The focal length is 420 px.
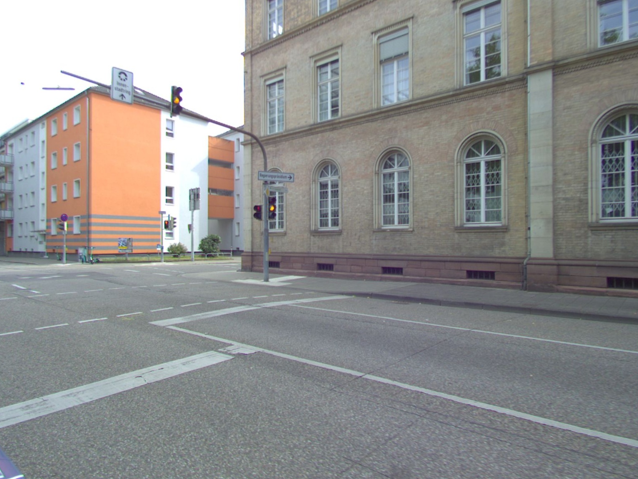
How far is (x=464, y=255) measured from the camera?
12.9m

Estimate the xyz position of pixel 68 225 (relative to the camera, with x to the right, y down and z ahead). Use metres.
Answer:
(-19.85, -1.06, 32.46)

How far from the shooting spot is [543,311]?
881 cm

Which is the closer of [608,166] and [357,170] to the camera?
[608,166]

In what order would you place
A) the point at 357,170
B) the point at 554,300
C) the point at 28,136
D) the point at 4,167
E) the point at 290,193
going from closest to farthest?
the point at 554,300
the point at 357,170
the point at 290,193
the point at 28,136
the point at 4,167

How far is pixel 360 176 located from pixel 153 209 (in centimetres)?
2352

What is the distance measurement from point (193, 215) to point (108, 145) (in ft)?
28.4

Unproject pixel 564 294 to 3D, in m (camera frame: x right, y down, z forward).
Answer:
(6.09, 1.33, 10.47)

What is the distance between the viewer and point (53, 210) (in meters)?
35.0

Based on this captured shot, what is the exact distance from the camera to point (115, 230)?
102 feet

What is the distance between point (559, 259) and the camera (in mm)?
10943

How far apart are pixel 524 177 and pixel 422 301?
185 inches

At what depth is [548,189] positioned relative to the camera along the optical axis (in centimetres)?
1109

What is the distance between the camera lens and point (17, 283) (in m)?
14.2

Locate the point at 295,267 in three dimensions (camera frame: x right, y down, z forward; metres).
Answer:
(-1.00, 1.12, 17.39)

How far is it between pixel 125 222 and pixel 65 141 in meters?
8.60

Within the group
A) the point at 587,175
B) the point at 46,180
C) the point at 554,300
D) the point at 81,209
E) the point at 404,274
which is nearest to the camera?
the point at 554,300

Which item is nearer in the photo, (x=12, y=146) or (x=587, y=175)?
(x=587, y=175)

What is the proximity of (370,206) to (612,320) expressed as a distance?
27.7 feet

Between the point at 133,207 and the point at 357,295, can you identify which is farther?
the point at 133,207

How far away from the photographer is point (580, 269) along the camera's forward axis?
34.9 ft

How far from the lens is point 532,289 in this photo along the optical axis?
1126 cm

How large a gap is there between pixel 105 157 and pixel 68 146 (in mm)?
4745
